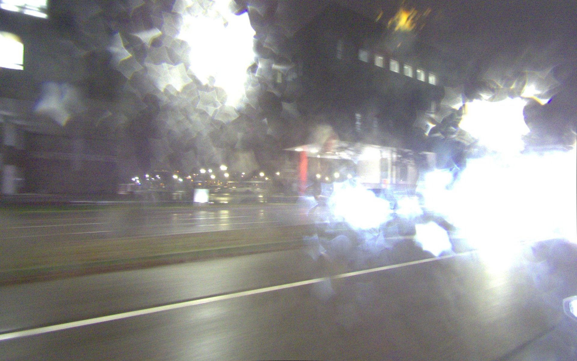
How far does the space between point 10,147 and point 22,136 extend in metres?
6.93

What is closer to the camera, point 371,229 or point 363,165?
point 371,229

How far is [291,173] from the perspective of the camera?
50.4m

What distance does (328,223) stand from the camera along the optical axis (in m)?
8.91

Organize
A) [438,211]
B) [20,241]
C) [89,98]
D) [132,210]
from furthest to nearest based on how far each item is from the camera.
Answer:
[89,98]
[132,210]
[438,211]
[20,241]

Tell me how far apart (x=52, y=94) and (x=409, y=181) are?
49.4 m

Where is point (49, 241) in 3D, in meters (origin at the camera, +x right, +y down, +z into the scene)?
(-5.73, 1.33, 7.02)

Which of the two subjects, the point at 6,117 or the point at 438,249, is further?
the point at 6,117

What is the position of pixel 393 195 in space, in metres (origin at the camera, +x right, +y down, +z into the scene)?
(6.14, 0.76, 17.73)

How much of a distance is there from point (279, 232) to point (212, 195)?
2218 centimetres

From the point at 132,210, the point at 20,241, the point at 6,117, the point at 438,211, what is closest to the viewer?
the point at 20,241

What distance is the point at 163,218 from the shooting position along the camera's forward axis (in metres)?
12.5

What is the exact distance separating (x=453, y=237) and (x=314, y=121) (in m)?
32.6

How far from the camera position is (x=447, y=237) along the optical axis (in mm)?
8567

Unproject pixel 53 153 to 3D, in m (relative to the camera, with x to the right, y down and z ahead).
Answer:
(-29.03, -3.40, 36.26)

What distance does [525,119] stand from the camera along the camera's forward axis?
1948 cm

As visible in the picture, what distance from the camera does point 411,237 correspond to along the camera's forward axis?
8.26 meters

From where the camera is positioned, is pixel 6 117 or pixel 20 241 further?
pixel 6 117

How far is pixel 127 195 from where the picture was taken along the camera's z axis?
965 inches

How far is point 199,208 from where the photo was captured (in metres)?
21.1

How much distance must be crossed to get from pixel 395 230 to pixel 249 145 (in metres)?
17.3

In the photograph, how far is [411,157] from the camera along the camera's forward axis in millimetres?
34050

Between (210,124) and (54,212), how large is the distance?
11.3 meters
